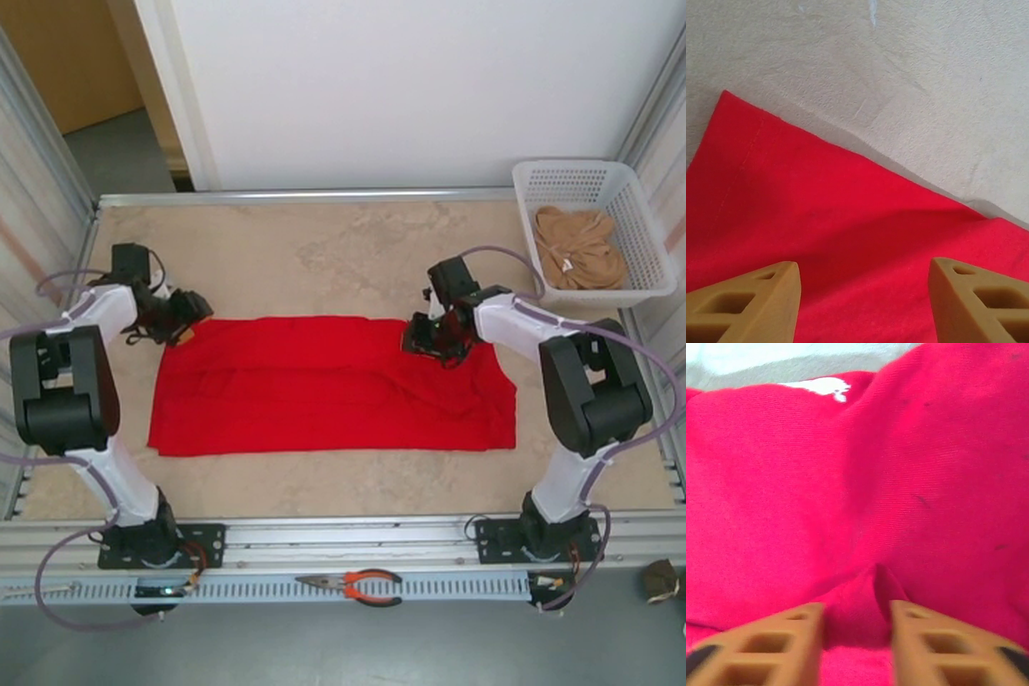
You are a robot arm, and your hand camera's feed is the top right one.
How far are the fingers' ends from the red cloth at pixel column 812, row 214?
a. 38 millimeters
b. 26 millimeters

a.

